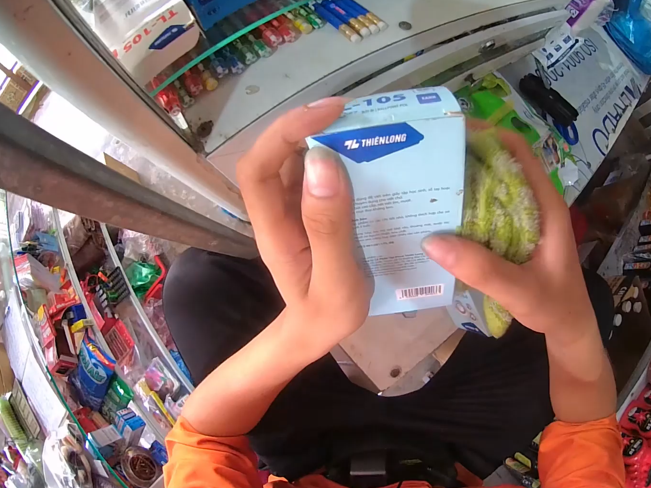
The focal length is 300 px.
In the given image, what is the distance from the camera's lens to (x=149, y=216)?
5.53 inches

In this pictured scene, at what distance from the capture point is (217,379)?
243mm

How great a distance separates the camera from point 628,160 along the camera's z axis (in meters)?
1.04

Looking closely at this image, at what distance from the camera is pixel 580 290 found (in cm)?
13.2

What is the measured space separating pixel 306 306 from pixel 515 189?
122 millimetres

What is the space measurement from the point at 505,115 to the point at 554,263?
266 millimetres

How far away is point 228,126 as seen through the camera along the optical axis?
6.63 inches

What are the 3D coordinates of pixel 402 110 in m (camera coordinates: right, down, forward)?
(0.029, -0.052, 0.103)

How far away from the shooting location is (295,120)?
105mm

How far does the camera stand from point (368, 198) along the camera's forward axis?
13.2 centimetres

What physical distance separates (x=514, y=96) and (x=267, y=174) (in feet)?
1.24

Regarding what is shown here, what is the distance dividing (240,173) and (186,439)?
27.8cm

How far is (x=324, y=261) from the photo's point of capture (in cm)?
13.7

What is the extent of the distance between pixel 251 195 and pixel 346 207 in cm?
4.1

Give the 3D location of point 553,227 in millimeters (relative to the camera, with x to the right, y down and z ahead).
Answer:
(122, -9, 124)

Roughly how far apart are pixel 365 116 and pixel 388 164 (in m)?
0.02

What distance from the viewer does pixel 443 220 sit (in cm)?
13.7

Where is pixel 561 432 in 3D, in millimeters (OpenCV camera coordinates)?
(257, 222, 202)
